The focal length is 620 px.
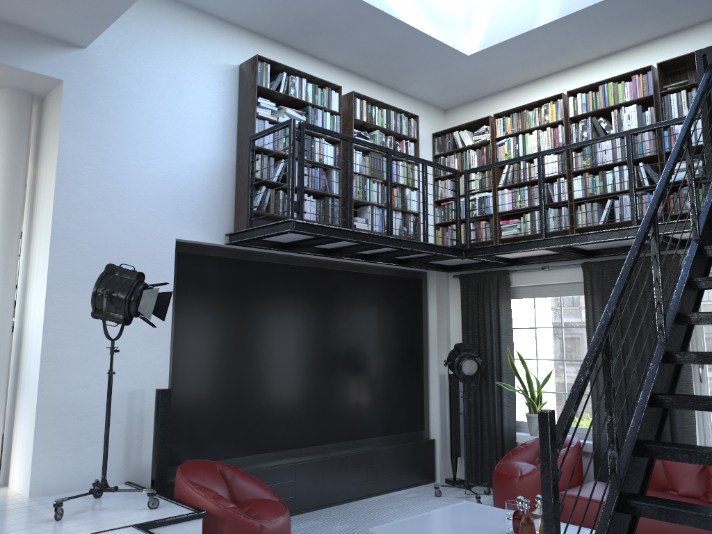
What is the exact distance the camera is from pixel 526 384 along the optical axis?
6825 mm

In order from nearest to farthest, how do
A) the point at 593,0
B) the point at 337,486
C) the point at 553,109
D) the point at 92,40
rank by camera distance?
the point at 92,40 → the point at 593,0 → the point at 337,486 → the point at 553,109

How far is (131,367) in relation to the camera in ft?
15.6

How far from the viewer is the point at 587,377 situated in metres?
2.18

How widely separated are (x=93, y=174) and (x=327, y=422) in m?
3.23

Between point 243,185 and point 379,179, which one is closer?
point 243,185

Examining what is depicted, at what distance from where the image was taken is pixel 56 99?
15.5 feet

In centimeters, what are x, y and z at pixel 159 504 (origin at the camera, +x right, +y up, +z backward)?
(-129, -172, -404)

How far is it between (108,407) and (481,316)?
430 cm

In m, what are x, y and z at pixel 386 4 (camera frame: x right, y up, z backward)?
(0.27, 2.16, -5.60)

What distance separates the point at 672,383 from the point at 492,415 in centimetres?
423

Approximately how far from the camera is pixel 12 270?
466 cm

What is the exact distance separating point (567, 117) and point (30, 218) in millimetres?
5151

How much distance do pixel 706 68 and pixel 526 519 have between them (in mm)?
3157

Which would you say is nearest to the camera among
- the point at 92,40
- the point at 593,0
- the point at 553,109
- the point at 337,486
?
the point at 92,40

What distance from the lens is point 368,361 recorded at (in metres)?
6.65

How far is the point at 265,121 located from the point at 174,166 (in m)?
0.92

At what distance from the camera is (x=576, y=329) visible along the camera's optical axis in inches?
255

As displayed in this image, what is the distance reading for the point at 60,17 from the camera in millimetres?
4337

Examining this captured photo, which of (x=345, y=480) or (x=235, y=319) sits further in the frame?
(x=345, y=480)

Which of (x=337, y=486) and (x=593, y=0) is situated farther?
(x=337, y=486)

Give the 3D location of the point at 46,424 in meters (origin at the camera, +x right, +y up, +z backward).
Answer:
(-2.16, -1.27, -4.30)

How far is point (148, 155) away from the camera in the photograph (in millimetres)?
5056
